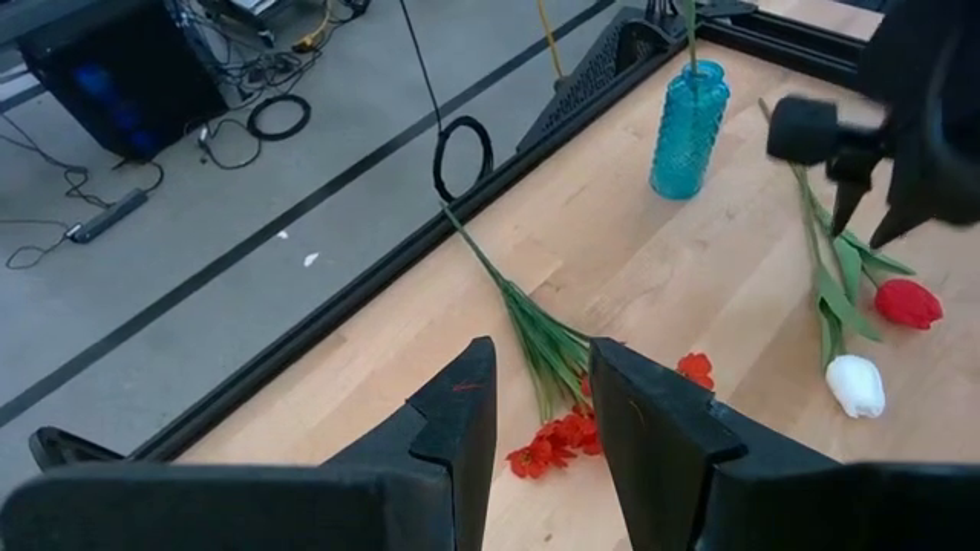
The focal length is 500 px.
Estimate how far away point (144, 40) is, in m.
1.93
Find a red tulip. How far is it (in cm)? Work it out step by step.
Pixel: (907, 305)
Edges: (904, 325), (914, 282)
Size in the image = sqrt((914 - 904)**2 + (325 - 282)**2) = 44 px
Physical size ~ 3.8 cm
Depth = focal length * physical size / size in the image = 500 * 3.8 / 44 = 43.2 cm
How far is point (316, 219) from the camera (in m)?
1.84
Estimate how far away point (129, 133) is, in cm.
205.2
